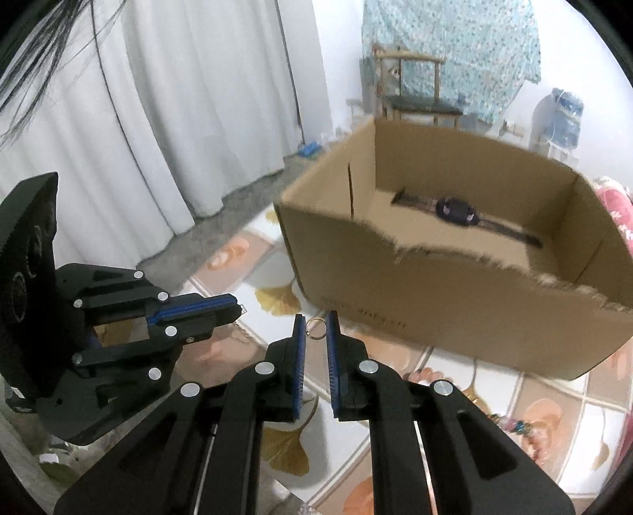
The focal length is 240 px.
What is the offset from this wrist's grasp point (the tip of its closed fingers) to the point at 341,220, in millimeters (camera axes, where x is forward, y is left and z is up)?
(1, -13, 59)

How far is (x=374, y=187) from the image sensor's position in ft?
1.106

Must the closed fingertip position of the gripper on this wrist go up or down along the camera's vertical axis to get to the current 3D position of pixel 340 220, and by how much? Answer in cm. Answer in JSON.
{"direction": "up", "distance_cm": 5.9}

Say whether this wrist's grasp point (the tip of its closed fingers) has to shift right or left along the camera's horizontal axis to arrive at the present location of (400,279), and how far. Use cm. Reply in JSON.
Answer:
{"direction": "right", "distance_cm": 5.1}

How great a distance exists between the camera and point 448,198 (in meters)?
0.293

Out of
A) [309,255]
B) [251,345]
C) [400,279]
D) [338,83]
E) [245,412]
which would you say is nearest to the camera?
[245,412]

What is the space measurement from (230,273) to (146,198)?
1058mm

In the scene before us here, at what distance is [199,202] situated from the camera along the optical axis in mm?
1196

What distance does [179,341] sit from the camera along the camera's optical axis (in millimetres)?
121

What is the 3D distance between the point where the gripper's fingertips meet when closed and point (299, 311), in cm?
10.3

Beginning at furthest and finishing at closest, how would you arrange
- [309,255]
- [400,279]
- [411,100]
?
1. [411,100]
2. [309,255]
3. [400,279]

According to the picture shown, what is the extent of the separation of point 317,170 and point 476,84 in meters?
1.845

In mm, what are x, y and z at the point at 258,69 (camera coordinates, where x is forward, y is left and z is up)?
(1098, 343, 1162)

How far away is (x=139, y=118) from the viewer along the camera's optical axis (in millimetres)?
746

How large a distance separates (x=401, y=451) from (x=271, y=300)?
8.23 inches

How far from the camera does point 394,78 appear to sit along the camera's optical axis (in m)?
1.307

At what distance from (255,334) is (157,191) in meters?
1.132

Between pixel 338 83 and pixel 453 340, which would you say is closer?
pixel 453 340

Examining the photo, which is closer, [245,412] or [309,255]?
[245,412]

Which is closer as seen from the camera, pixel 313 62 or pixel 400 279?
pixel 400 279

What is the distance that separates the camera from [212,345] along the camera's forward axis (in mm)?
214

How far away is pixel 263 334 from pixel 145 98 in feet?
4.096

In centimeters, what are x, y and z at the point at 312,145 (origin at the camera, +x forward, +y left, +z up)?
(165.9, 1.6, 86.9)

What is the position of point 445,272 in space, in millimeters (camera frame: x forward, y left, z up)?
(117, -70, -5)

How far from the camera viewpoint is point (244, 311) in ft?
0.779

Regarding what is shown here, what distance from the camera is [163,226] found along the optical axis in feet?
3.628

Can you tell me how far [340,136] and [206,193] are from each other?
93.6 cm
